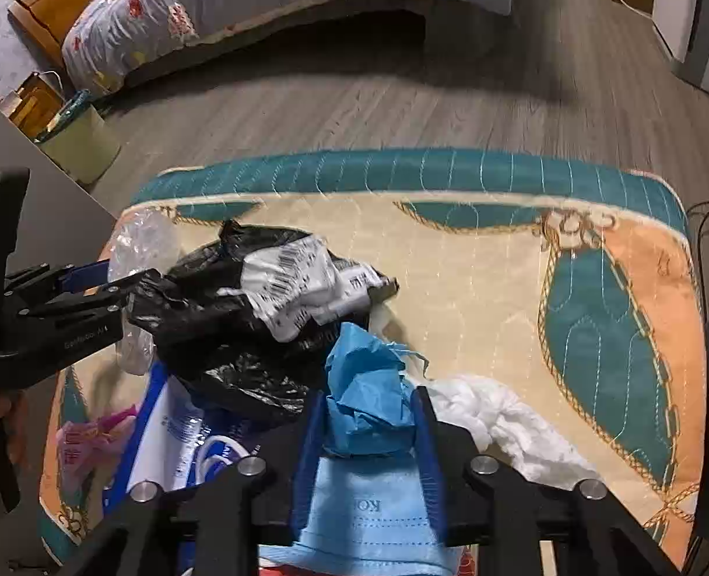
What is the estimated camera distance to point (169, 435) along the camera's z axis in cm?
16.0

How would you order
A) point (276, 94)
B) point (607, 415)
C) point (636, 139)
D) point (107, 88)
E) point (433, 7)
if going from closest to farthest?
point (607, 415), point (636, 139), point (433, 7), point (276, 94), point (107, 88)

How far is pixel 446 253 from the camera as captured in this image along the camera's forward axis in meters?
0.201

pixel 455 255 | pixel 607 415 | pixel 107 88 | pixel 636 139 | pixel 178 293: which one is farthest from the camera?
pixel 107 88

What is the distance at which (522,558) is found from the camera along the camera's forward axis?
0.148ft

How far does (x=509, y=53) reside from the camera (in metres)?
0.665

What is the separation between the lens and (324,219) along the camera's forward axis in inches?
9.40

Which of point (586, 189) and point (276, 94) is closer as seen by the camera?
point (586, 189)

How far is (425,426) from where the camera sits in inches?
3.78

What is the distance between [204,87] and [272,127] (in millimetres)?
509

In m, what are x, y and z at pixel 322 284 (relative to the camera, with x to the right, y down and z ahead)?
(-0.014, -0.001, 0.154)

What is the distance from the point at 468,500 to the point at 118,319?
0.187m

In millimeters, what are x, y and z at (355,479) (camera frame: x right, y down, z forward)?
(0, 69, 116)

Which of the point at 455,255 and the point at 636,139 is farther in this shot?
the point at 636,139

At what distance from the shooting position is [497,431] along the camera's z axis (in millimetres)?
137

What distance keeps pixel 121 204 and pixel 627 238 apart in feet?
3.458

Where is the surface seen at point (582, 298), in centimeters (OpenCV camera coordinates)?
(12.0, 0.4, 16.2)

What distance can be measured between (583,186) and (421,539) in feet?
0.676

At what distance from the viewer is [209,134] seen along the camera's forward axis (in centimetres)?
81.2

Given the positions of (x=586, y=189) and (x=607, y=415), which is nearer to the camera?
(x=607, y=415)

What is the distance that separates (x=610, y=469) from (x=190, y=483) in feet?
0.689

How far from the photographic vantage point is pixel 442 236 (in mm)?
206

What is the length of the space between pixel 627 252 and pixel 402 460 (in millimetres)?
168
